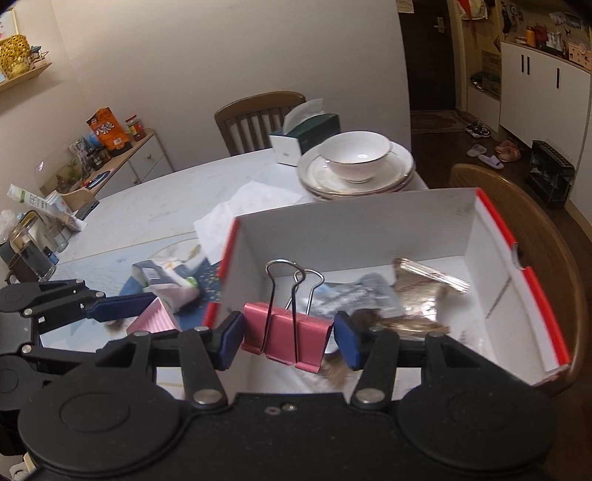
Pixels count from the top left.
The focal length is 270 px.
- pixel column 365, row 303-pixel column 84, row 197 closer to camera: pixel column 365, row 303
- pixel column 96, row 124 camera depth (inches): 39.0
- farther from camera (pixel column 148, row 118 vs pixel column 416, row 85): pixel column 416, row 85
